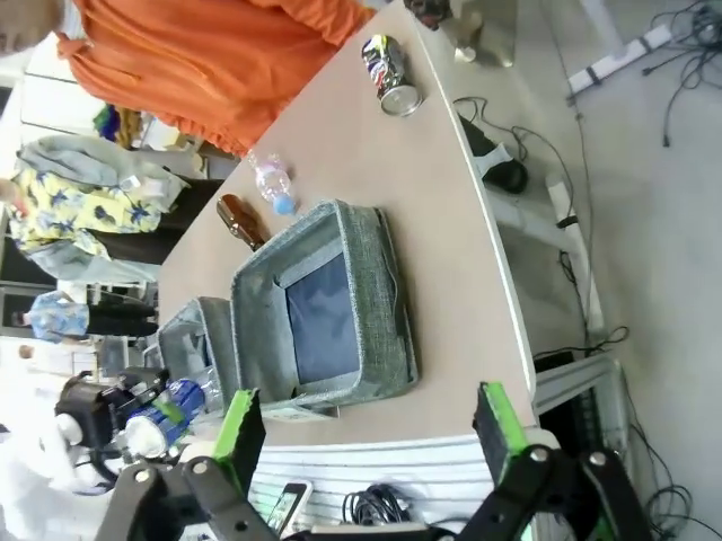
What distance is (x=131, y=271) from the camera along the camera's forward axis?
139.4 centimetres

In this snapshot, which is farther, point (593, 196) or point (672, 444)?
point (593, 196)

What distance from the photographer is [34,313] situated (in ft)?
11.583

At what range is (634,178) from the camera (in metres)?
0.960

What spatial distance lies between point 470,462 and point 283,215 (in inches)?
19.63

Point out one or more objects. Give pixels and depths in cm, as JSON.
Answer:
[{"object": "dark can", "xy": [390, 74], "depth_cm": 44.7}]

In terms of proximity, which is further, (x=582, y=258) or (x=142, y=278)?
(x=142, y=278)

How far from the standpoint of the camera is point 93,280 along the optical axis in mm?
1414

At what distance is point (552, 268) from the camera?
1.140 m

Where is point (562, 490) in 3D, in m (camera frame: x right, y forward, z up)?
(0.052, 0.087, -0.056)

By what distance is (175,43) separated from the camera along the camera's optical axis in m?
0.568

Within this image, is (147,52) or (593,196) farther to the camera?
(593,196)

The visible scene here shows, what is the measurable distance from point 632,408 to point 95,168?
1.797 metres

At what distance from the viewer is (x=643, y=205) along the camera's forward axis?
3.076 feet

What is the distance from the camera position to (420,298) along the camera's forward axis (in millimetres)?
452

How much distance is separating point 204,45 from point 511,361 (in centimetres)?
68.0

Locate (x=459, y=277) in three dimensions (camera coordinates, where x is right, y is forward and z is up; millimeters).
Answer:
(102, 413, 0)

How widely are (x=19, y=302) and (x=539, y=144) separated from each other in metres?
6.274
